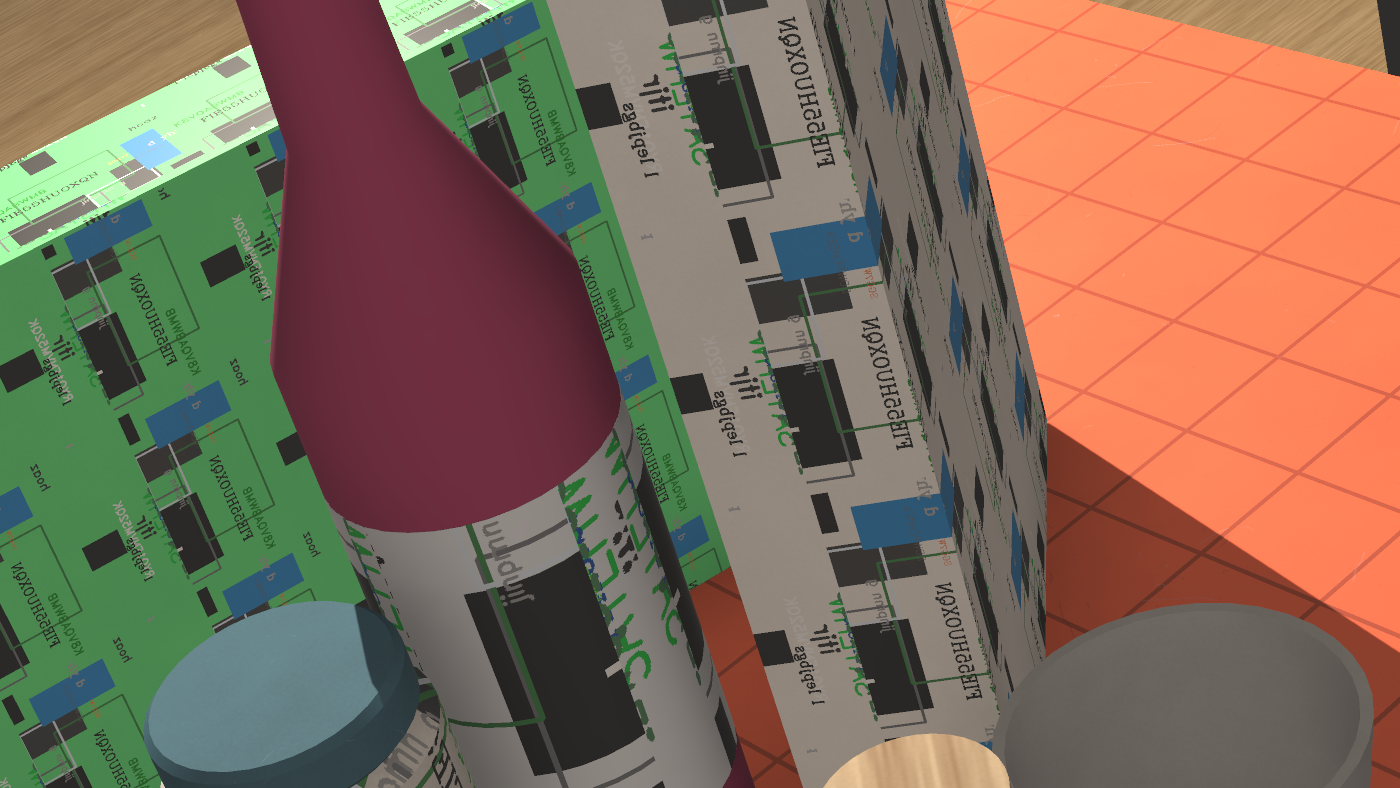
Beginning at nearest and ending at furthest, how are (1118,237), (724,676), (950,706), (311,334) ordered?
1. (311,334)
2. (950,706)
3. (724,676)
4. (1118,237)

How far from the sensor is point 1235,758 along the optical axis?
0.716 metres

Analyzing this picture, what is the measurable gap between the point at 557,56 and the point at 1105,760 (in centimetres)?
24.2

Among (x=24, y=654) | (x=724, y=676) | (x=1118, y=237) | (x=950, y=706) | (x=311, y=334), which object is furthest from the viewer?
(x=1118, y=237)

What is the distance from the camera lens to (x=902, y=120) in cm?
72.0

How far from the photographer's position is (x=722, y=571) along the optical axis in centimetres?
89.4

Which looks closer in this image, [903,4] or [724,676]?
[903,4]

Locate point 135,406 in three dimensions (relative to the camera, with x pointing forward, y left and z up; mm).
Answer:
(772, 148, -3)

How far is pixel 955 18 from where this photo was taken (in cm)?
115.4

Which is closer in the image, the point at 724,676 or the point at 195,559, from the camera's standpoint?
the point at 195,559

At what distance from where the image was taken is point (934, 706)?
722mm

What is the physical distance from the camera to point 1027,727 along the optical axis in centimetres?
69.3

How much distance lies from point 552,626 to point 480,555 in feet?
0.090

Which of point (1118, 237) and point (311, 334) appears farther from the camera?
point (1118, 237)

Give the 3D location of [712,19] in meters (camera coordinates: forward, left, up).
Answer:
(0.619, -0.003, 0.079)

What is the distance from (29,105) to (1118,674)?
10.096 ft

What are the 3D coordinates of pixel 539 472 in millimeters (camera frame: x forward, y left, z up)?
(677, 37, -18)

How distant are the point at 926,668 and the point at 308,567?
194 mm

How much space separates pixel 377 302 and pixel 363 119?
0.041 m

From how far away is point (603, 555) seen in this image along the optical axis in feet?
2.287

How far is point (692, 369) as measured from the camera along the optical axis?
0.671m

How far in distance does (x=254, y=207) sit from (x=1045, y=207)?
34.5cm

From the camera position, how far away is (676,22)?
0.621 m
